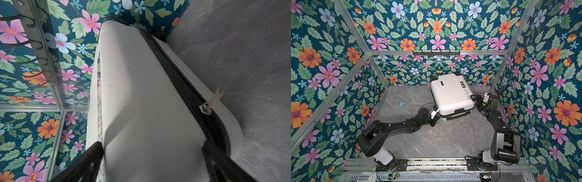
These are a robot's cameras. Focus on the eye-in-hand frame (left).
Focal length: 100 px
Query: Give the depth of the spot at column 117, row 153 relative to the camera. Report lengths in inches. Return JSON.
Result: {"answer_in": 3.3}
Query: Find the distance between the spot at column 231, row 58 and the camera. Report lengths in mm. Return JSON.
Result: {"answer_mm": 199}
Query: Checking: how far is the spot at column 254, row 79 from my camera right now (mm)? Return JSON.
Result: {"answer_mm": 169}
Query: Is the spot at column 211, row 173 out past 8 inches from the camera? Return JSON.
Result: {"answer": false}
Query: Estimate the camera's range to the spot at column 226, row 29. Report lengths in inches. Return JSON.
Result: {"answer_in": 8.4}
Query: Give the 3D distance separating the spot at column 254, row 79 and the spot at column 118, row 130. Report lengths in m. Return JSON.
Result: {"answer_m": 0.219}
